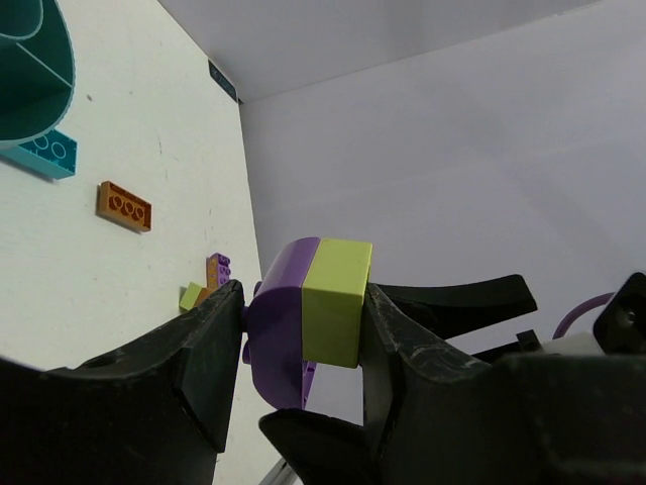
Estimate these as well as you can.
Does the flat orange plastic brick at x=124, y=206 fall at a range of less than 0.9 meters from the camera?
yes
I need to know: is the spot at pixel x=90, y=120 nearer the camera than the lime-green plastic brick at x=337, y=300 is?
no
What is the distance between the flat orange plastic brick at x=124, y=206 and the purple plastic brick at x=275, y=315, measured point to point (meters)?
0.333
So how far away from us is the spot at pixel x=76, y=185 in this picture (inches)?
14.0
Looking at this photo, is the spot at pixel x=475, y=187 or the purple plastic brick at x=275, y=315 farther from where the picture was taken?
spot at pixel x=475, y=187
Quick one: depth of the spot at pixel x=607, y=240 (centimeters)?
65.6
